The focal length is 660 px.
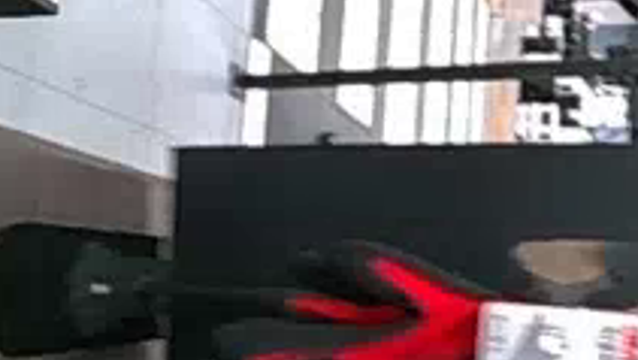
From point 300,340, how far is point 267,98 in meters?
2.058

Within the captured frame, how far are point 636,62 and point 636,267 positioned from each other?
5.410ft

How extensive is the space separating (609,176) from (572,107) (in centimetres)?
494.1

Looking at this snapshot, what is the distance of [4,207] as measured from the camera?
393 mm

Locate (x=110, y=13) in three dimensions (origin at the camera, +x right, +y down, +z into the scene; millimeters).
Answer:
(-487, -387, 1629)

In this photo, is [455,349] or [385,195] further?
[385,195]

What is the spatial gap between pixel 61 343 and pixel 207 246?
13.5 centimetres

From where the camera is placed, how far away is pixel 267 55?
7.634 ft

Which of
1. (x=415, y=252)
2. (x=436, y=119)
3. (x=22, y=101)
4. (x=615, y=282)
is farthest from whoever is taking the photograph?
(x=436, y=119)

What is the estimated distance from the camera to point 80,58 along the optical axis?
1.541 metres

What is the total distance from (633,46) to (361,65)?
1.430 meters

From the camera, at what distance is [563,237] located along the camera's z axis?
1.376ft

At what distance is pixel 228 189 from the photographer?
0.524 meters

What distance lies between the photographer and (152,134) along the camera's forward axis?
5.789ft

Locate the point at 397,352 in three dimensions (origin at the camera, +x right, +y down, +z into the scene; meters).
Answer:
(0.038, 0.083, 0.308)

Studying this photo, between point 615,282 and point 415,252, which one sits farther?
point 415,252

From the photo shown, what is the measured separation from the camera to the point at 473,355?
300 mm

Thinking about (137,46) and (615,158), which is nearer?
(615,158)

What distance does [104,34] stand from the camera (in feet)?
5.297

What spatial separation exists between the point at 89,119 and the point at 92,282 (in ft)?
3.965

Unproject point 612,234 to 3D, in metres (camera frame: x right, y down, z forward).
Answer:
(0.190, 0.035, 0.409)

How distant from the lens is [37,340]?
40.4cm

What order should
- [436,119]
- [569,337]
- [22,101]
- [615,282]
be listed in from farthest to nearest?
[436,119]
[22,101]
[615,282]
[569,337]
